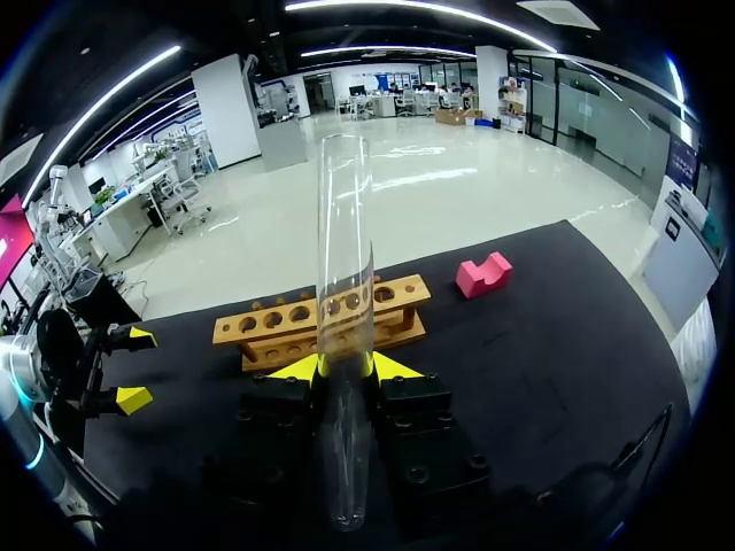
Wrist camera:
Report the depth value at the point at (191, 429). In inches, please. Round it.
Roughly 8 inches from the viewpoint.
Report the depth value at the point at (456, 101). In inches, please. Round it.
Roughly 198 inches from the viewpoint.
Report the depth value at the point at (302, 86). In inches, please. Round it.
Roughly 199 inches from the viewpoint.
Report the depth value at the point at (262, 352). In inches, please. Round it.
Roughly 11 inches from the viewpoint.
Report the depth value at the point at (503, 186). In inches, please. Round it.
Roughly 92 inches from the viewpoint.
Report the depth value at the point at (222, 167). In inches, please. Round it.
Roughly 164 inches from the viewpoint.
